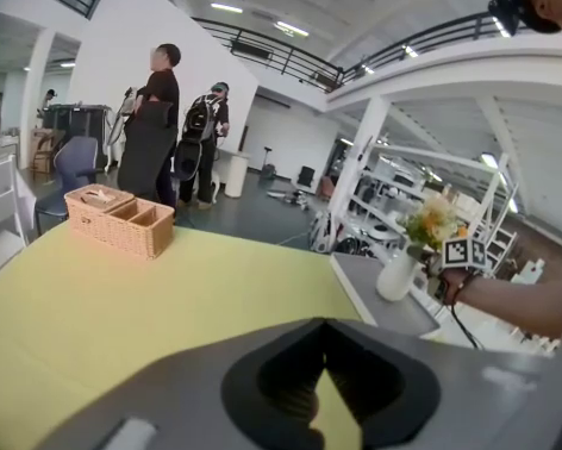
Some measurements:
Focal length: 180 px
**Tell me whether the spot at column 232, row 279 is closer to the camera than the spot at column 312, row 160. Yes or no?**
Yes.

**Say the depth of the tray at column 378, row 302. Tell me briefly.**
The tray at column 378, row 302 sits about 449 mm away.

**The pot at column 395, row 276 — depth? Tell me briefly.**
The pot at column 395, row 276 sits about 439 mm away.

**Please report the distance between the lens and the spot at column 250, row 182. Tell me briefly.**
I'd say 4119 mm.

